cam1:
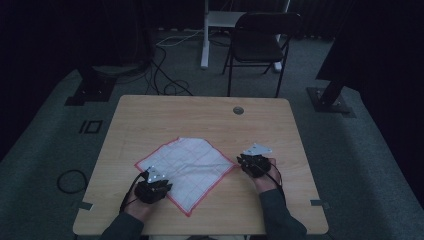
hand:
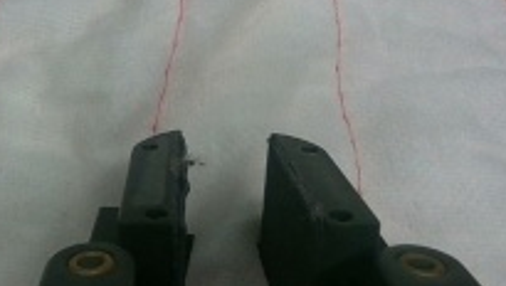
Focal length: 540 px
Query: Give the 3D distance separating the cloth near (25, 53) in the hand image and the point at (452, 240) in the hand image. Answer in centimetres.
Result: 12.3
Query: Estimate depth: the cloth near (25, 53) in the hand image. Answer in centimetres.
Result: 14.3
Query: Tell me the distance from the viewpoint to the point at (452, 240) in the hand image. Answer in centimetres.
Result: 14.1
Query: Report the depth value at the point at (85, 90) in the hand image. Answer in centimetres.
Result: 14.1
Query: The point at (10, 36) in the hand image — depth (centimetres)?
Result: 14.3
